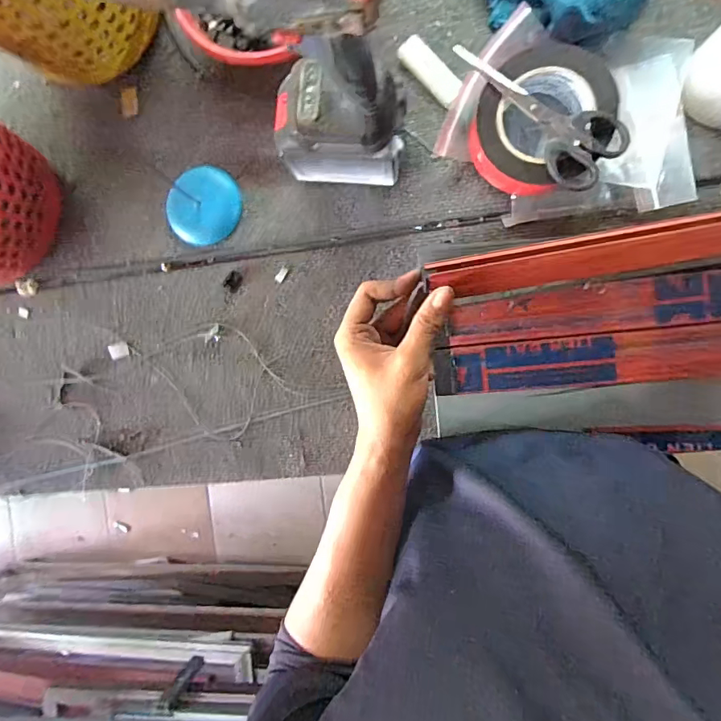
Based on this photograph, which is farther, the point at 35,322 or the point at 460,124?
the point at 35,322

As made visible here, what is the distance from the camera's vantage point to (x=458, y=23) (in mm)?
471

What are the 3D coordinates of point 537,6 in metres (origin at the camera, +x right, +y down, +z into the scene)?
(0.160, -0.323, 0.412)

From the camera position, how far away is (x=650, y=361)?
0.470m

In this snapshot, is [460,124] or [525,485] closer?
[525,485]

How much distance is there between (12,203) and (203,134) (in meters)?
0.212

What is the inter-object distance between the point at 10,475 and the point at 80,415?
0.376 ft

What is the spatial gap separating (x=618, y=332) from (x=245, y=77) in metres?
0.475

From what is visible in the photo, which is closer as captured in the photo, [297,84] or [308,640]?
[297,84]

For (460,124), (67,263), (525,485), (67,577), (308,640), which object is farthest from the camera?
(67,577)

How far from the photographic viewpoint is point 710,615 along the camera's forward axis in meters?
0.227

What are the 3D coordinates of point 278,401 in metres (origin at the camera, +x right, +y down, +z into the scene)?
(-0.095, 0.046, 0.524)

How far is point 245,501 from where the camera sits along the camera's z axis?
164.0 cm

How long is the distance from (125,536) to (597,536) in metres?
1.603

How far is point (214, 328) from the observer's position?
1.703ft

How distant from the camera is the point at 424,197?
0.485 m

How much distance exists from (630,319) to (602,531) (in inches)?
9.68

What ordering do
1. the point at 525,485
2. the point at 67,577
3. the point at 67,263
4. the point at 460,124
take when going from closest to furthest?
the point at 525,485 → the point at 460,124 → the point at 67,263 → the point at 67,577

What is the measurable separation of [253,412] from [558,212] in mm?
389

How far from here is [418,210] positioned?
1.600ft

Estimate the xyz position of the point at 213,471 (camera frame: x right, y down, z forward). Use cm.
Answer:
(-17.0, 12.5, 53.0)

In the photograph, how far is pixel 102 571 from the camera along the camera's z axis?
1459 mm

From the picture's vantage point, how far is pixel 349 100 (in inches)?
13.90
